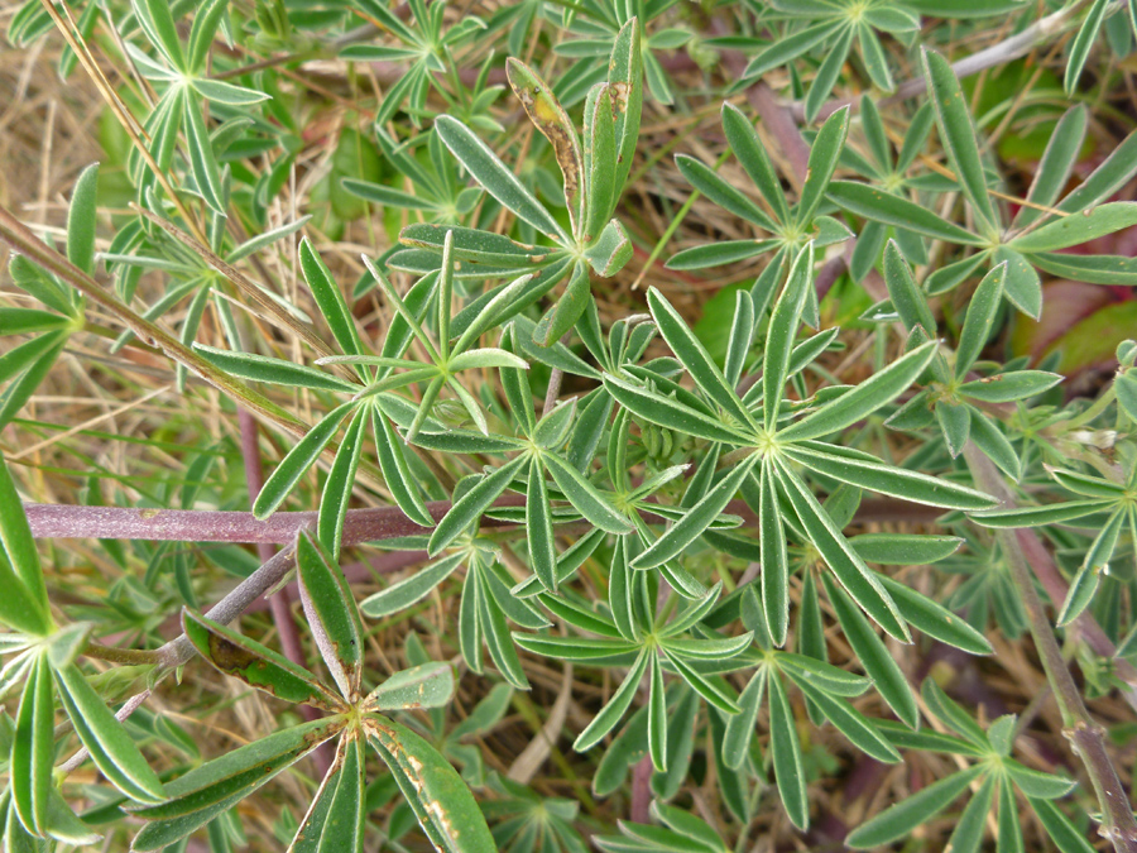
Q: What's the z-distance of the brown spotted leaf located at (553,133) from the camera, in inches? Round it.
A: 7 in.
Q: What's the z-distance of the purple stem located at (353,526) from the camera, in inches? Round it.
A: 7 in.
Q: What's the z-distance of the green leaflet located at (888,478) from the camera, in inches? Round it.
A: 7 in.
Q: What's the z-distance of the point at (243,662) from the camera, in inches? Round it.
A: 6 in.
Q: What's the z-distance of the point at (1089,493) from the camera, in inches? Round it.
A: 7 in.
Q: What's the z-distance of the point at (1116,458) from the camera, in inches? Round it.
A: 8 in.
